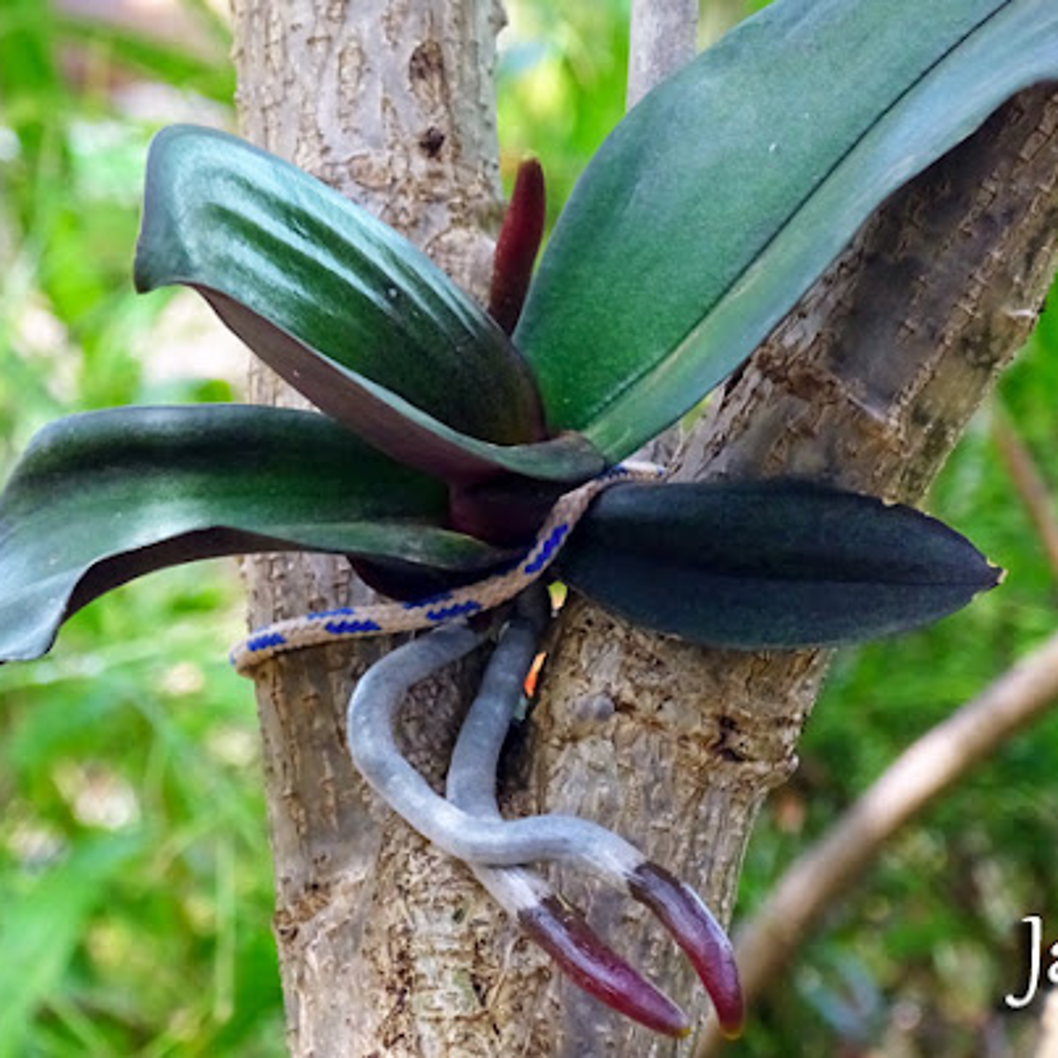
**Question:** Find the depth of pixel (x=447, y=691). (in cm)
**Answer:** Approx. 46.4 centimeters

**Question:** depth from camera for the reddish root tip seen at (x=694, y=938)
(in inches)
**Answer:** Approx. 14.9 inches

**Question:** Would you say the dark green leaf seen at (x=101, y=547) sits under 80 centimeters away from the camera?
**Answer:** Yes

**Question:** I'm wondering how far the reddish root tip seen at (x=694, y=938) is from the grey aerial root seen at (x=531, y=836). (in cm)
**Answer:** Approx. 3.8 centimeters

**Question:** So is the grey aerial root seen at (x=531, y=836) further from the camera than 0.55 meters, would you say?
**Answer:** No

